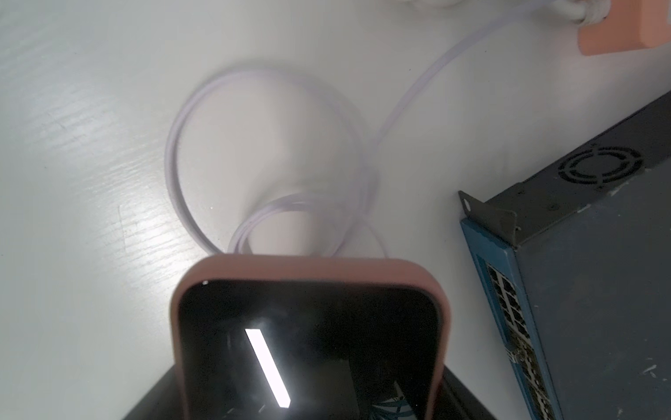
What's the range from the camera to the phone seen at <309, 354>? Answer "not visible" if you can't see it.
8.1 cm

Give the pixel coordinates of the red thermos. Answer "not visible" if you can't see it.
not visible

How far does the spot at <397, 278> sit from the orange power strip seen at <639, 0>? Answer "not visible" if you can't see it.
19.2 cm

